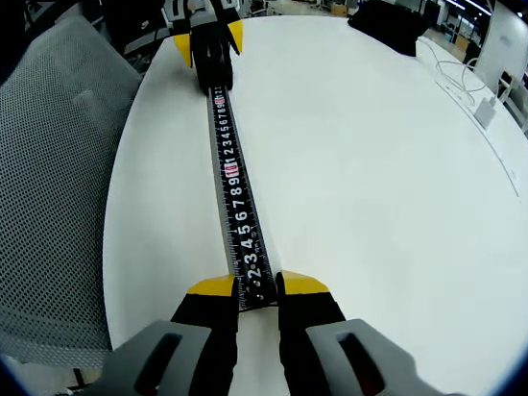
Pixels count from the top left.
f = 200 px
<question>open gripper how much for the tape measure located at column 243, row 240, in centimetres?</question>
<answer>About 2.6 centimetres</answer>
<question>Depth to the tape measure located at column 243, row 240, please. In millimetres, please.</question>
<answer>About 131 millimetres</answer>
